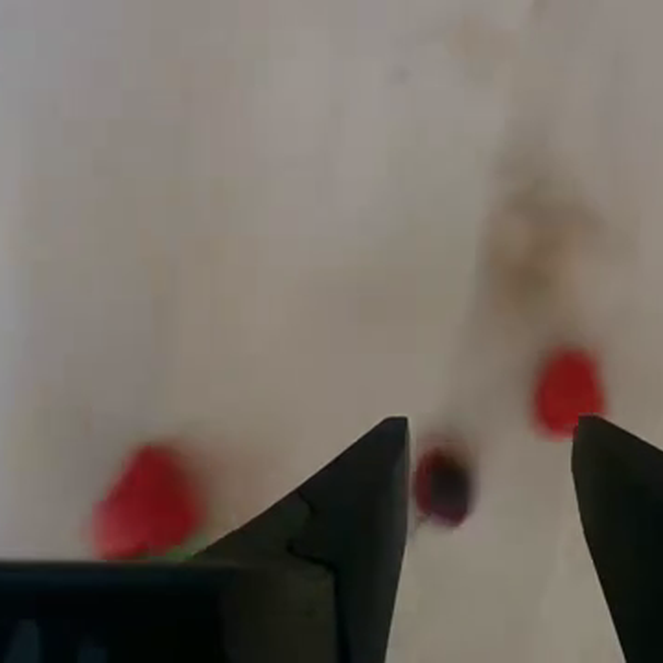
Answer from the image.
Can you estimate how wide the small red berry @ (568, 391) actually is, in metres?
roughly 0.024 metres
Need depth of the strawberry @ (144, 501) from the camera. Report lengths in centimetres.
roughly 20.7 centimetres
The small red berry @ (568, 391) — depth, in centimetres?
roughly 20.1 centimetres
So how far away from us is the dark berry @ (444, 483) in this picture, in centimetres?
roughly 21.0 centimetres
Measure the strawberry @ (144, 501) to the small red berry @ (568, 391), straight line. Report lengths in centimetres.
roughly 15.1 centimetres
